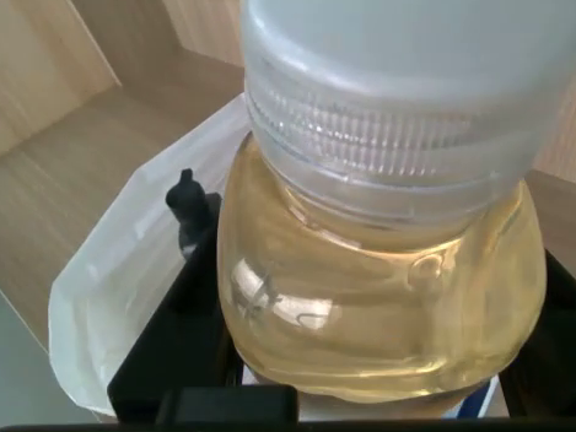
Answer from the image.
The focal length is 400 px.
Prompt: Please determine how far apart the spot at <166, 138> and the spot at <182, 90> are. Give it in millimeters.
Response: About 141 mm.

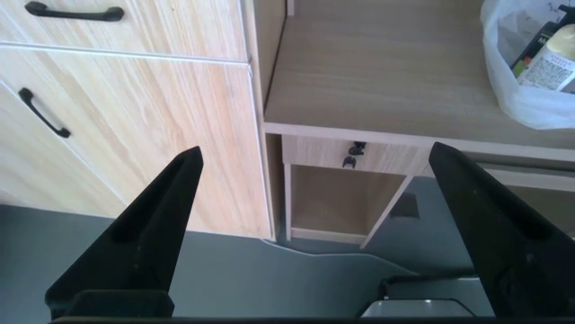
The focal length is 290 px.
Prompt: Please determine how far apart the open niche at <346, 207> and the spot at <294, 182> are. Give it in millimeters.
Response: About 310 mm.

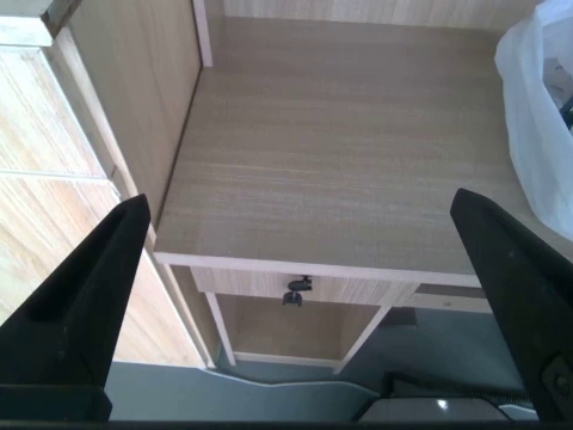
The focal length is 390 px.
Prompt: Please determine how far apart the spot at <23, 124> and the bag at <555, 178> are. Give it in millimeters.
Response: About 483 mm.

